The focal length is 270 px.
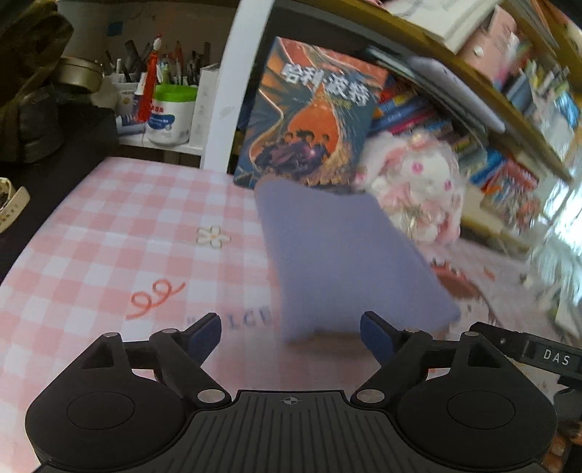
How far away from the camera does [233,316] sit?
0.228 m

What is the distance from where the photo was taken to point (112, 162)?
1.125 feet

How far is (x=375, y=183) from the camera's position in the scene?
0.403 m

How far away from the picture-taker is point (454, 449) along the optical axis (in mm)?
36

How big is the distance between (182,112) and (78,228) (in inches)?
10.46

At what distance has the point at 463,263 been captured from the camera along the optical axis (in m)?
0.454

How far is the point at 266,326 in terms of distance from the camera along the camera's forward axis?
0.761ft

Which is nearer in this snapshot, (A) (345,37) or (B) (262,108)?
(B) (262,108)

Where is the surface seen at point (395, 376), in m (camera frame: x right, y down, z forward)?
(0.030, 0.036, 0.068)

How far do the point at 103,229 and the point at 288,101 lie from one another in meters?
0.285

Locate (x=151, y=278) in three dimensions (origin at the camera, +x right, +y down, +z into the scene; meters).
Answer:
(-0.130, 0.026, 0.226)

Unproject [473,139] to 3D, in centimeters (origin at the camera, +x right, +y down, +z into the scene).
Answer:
(41.2, -25.3, 48.2)

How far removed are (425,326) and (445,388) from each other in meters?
0.185

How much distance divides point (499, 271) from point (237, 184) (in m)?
0.592

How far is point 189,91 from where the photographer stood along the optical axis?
1.266 ft

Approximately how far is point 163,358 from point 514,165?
2.651ft

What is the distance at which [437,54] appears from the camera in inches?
12.13

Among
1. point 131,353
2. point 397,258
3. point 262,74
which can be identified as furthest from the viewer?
point 262,74

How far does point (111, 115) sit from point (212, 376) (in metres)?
0.425

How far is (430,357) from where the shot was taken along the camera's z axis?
3.15 inches

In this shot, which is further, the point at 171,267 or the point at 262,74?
the point at 262,74

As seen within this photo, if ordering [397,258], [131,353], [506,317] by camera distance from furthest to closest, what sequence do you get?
[506,317] → [397,258] → [131,353]

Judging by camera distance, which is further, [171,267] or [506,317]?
[506,317]
